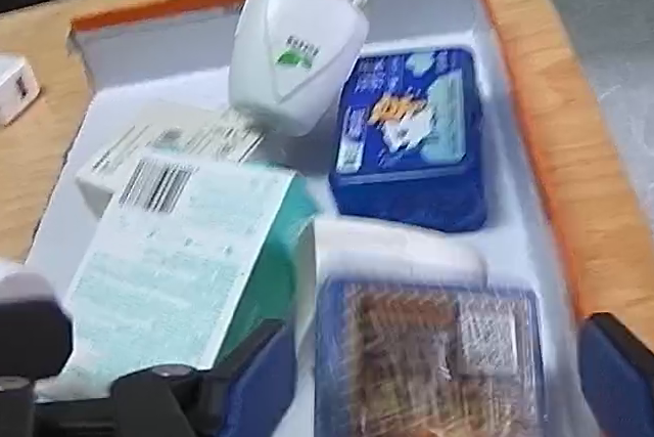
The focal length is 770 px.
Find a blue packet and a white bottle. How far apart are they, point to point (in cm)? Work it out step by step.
Blue packet: pixel (409, 108), depth ≈ 31.1 cm
White bottle: pixel (301, 30), depth ≈ 30.9 cm
Difference in the image plane ≈ 5.5 cm
Depth difference = 31.1 − 30.9 = 0.2 cm
Total distance = √(difference in the image plane² + depth difference²) = √(5.5² + 0.2²) = 5.5 cm
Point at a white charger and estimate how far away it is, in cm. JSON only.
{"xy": [0, 85], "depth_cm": 40.3}
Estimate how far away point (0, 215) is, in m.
0.35
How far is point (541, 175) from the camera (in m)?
0.26
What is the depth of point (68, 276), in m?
0.30
